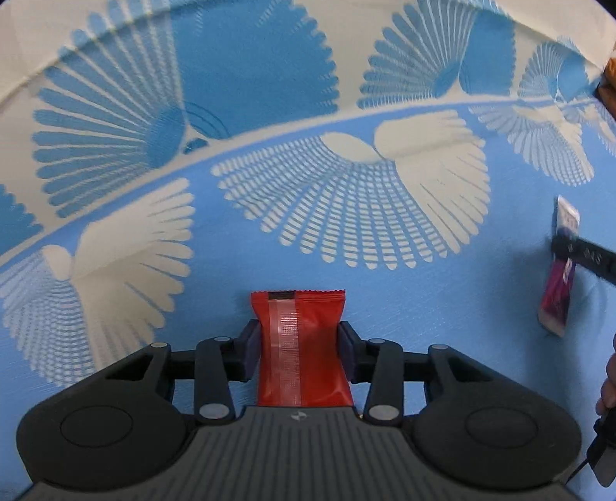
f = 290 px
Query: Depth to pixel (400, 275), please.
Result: It's about 19.9 centimeters away.
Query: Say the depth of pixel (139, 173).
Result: Around 19.2 centimeters.
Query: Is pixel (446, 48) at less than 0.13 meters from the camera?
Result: No
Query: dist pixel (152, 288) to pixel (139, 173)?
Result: Around 9.0 centimeters, point to point.
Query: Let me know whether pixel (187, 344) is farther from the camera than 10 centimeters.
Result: Yes
